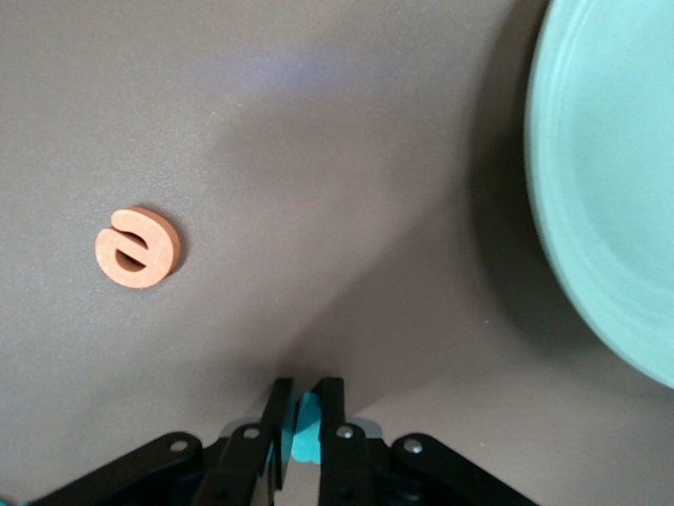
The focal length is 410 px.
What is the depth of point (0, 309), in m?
0.143
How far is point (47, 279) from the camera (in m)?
0.142
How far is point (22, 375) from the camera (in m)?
0.149
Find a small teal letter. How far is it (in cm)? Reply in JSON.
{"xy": [306, 427], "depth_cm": 15.1}
